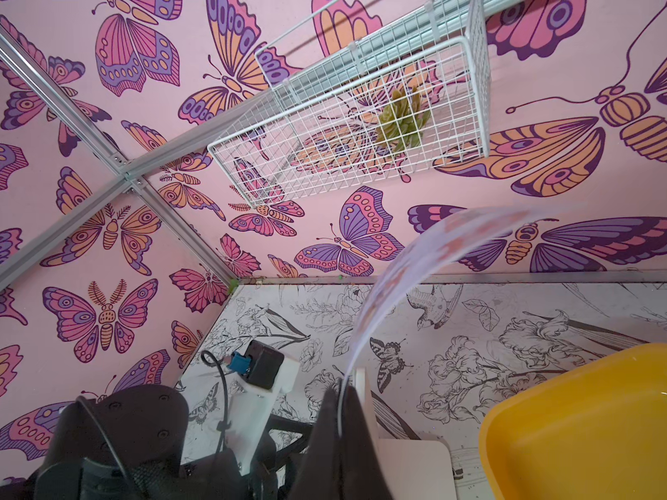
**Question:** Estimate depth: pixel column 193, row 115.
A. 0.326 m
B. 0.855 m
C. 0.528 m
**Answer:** C

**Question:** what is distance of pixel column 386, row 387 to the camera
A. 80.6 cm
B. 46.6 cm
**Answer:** B

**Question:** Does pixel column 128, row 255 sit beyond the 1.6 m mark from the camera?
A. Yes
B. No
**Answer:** B

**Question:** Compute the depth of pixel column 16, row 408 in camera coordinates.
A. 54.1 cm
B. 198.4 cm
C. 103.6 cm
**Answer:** A

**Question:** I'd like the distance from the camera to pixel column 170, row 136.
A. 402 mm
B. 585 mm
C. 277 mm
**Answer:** B

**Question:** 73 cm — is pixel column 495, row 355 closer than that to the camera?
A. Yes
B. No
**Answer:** A

